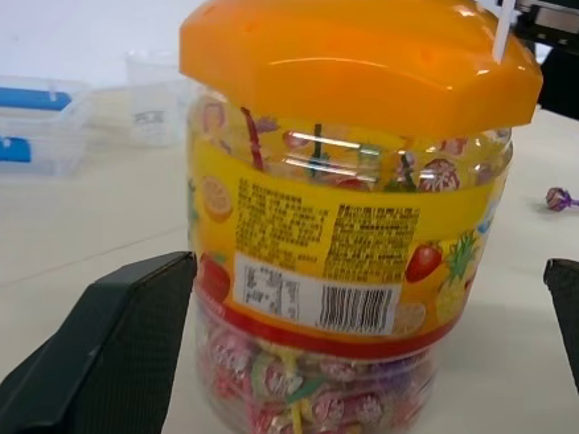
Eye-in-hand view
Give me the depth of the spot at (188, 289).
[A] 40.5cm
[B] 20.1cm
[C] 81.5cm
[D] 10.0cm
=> [D]
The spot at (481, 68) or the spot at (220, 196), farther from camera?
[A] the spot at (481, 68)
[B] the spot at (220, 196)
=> [B]
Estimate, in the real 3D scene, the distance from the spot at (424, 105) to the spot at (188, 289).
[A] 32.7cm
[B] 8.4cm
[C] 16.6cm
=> [B]
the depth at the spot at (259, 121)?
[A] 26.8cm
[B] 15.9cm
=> [B]
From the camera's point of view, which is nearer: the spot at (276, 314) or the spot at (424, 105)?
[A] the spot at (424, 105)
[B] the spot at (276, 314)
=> [A]
